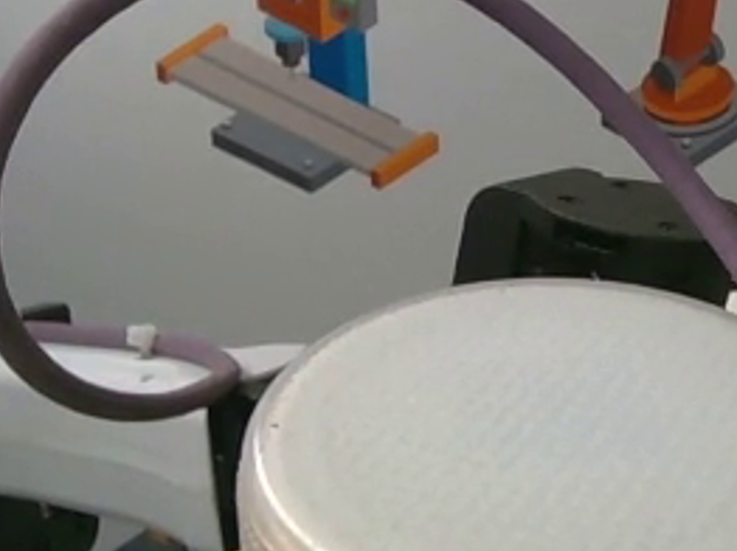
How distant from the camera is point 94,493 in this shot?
38.5 centimetres

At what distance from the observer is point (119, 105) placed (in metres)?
0.747

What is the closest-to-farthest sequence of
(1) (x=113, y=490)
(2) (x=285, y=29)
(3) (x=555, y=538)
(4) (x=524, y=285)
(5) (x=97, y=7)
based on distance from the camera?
(3) (x=555, y=538) < (4) (x=524, y=285) < (5) (x=97, y=7) < (1) (x=113, y=490) < (2) (x=285, y=29)

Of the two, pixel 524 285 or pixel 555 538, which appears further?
pixel 524 285

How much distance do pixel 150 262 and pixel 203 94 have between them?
119mm

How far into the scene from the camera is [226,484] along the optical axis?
13.17 inches

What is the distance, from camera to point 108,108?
2.452 feet

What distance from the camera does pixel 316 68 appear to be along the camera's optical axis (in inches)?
29.25

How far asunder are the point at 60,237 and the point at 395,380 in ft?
2.369

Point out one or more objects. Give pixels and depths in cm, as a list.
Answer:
- cap [561,487]: 6.3 cm

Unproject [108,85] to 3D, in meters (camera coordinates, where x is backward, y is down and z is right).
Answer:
(-0.744, -0.124, -0.165)

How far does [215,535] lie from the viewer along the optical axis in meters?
0.340

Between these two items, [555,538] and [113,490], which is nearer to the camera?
[555,538]

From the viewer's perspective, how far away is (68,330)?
0.428 meters

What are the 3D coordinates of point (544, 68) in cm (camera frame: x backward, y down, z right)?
(-74.5, -14.2, 12.0)

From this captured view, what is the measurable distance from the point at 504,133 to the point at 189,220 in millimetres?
219

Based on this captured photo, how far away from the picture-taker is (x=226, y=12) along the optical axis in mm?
734

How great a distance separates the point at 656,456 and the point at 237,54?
27.57 inches
